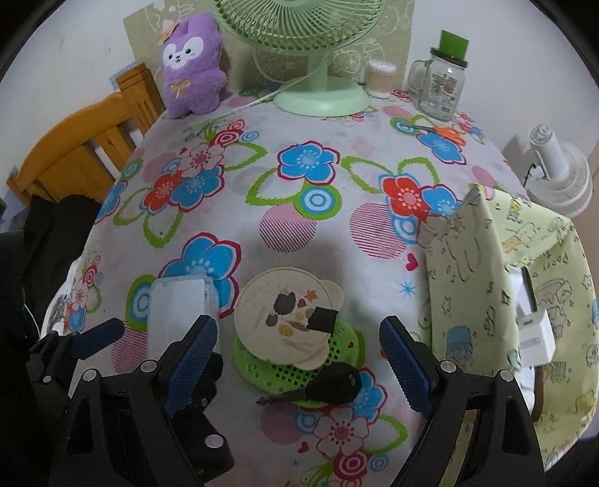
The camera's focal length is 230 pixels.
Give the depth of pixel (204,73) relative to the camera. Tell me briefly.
I'd estimate 29 cm.
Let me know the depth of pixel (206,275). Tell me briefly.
20 cm from the camera.
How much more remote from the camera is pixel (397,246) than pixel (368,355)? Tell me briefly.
4 cm farther.
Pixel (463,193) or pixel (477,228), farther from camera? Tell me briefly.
Probably pixel (463,193).
